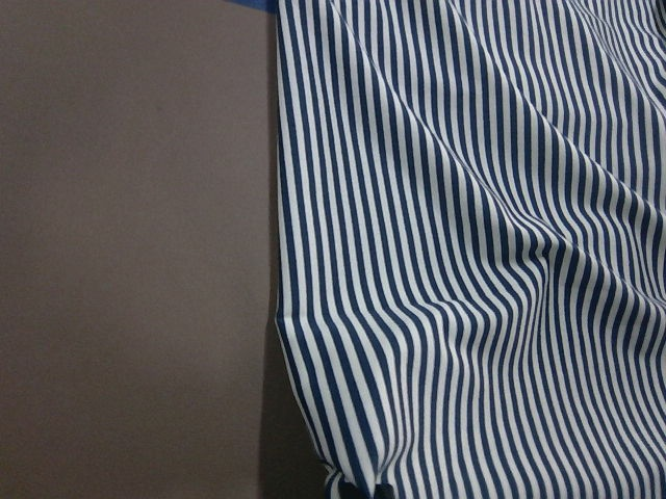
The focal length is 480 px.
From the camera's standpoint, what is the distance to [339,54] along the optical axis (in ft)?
0.759

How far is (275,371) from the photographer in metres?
0.191

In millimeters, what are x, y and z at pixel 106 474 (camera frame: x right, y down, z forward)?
(-78, 77, 167)

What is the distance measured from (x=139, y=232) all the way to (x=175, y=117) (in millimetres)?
53

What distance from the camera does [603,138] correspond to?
27.9 cm

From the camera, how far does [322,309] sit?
0.199 m

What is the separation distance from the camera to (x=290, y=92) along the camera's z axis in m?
0.224

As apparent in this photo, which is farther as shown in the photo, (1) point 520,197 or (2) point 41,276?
(1) point 520,197

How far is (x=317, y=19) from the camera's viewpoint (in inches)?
9.23

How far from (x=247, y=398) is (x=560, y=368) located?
158 millimetres

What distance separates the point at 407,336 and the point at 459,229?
65 millimetres

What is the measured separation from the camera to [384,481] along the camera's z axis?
0.607 feet

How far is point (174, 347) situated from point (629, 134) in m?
0.277

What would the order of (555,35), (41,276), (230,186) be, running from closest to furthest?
(41,276) → (230,186) → (555,35)

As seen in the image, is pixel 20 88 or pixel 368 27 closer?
pixel 20 88

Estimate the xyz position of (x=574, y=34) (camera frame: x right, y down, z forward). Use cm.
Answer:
(14.5, -13.1, 29.1)

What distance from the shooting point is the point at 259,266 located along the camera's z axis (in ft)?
0.658

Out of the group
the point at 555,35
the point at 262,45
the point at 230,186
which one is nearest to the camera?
the point at 230,186

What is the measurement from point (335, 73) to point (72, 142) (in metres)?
0.119

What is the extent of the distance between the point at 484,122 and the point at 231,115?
0.130m

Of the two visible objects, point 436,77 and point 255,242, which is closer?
point 255,242

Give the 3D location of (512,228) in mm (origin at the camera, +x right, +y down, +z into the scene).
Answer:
(85, -11, 231)

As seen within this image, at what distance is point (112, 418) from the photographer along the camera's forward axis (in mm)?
172
